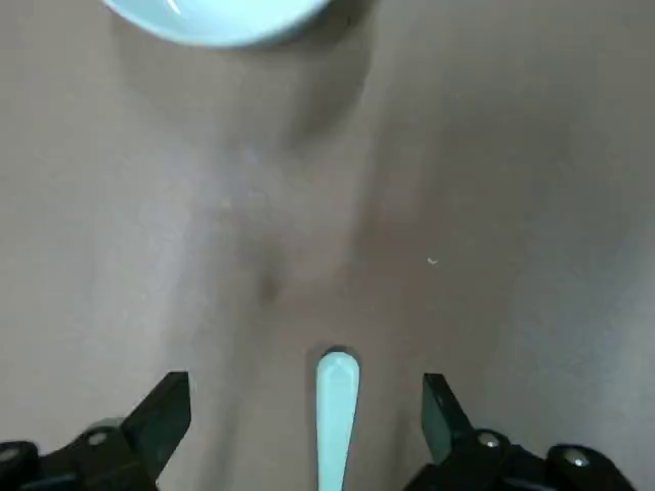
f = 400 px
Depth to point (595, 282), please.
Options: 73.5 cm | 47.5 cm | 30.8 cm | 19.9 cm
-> 19.9 cm
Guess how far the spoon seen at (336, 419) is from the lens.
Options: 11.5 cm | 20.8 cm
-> 20.8 cm
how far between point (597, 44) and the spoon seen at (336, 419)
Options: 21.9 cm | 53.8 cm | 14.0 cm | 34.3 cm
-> 21.9 cm
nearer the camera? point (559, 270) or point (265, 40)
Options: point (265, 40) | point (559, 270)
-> point (265, 40)
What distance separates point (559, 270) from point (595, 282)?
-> 2.0 cm
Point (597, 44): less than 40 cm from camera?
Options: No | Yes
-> Yes
